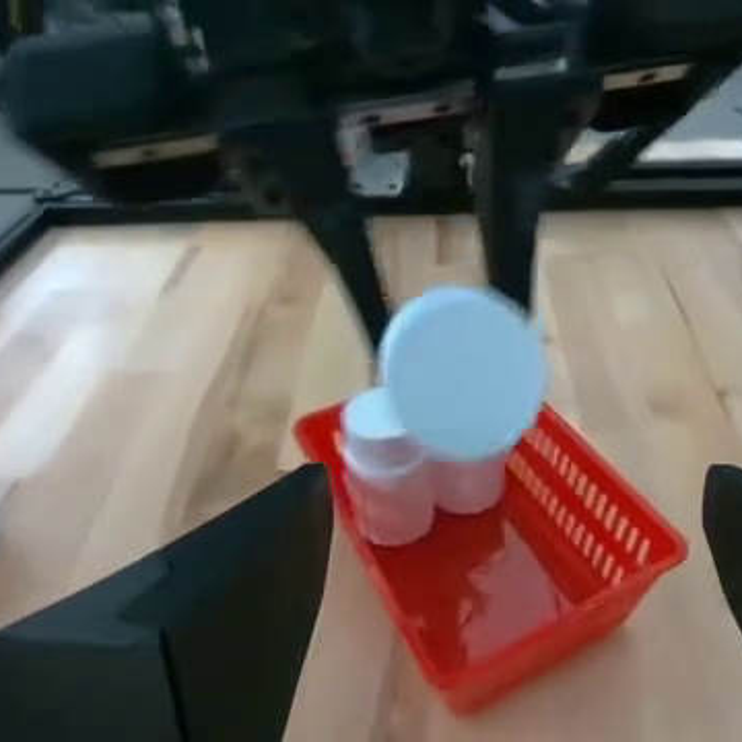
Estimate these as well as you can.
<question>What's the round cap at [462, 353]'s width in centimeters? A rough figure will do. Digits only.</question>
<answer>3</answer>
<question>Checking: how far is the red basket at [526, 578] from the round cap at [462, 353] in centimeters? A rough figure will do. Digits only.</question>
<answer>20</answer>
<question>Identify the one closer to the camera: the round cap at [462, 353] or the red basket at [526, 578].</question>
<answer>round cap</answer>
